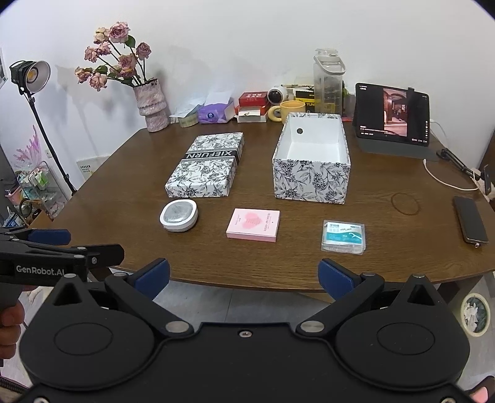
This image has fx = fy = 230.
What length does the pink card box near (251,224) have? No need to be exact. 4 inches.
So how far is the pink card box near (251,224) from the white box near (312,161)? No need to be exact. 7 inches.
